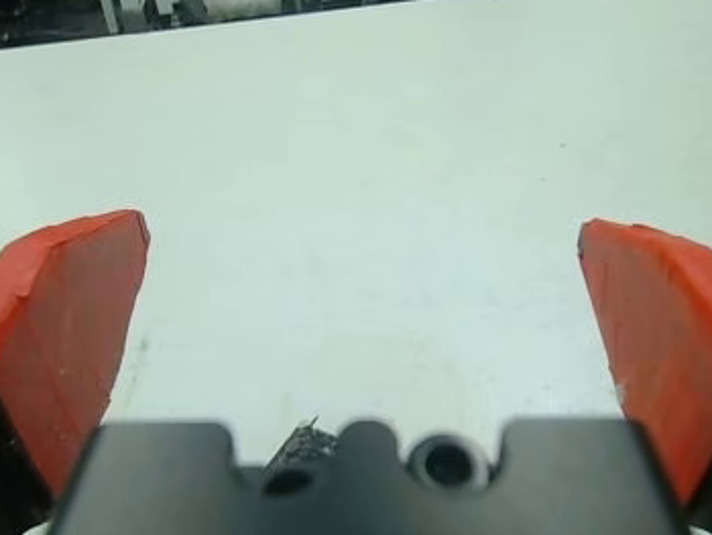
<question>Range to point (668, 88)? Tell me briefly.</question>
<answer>Seen from the camera, point (668, 88) lies at a depth of 39.9 centimetres.</answer>
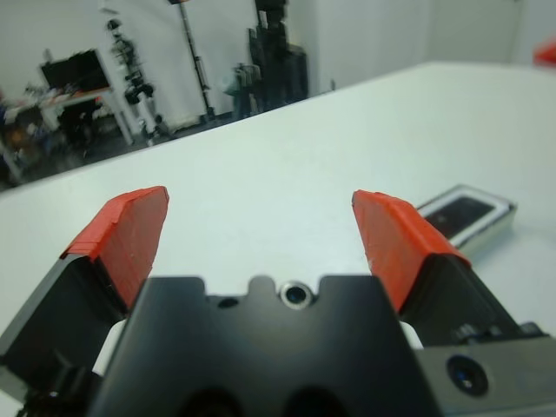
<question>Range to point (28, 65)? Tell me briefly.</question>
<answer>Seen from the camera, point (28, 65) lies at a depth of 255.0 centimetres.</answer>
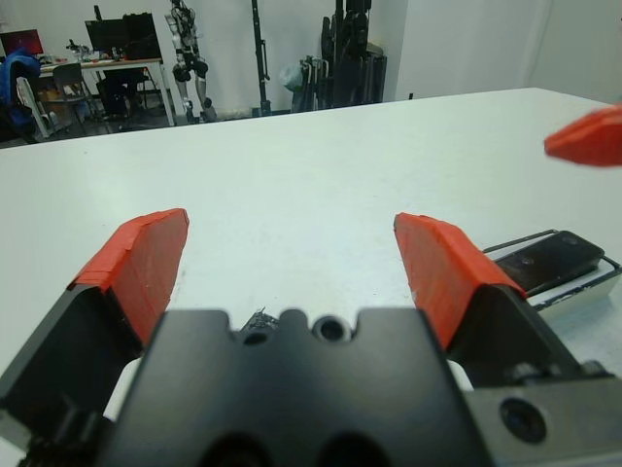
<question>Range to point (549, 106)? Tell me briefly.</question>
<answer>Seen from the camera, point (549, 106) lies at a depth of 64.4 centimetres.</answer>
